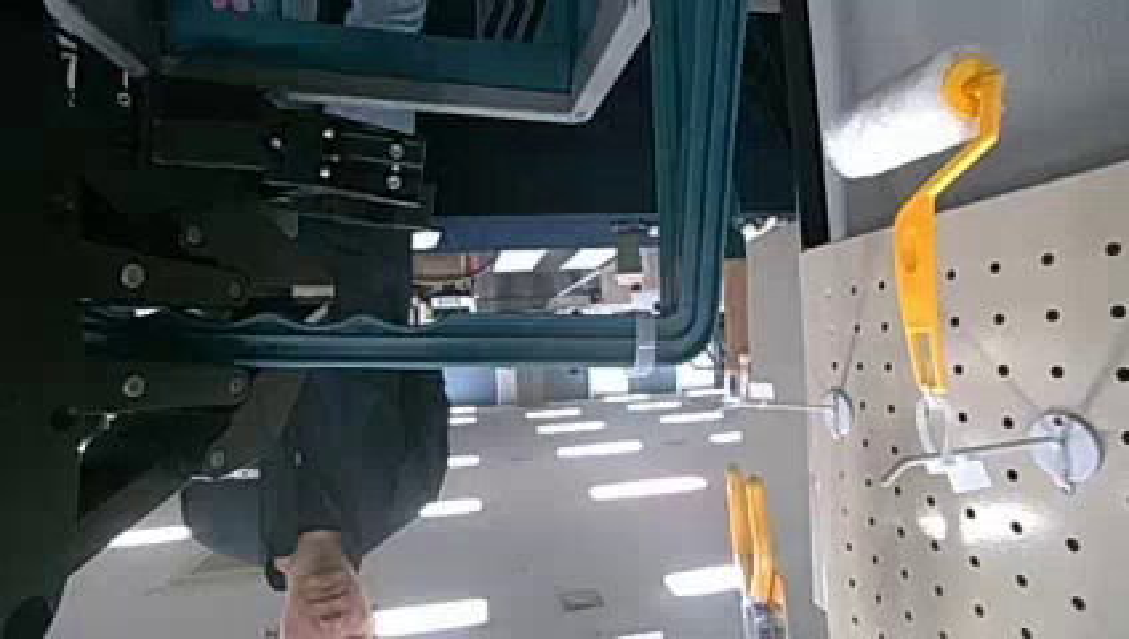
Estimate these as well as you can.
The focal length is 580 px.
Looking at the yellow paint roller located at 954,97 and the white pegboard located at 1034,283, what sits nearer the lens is the yellow paint roller.
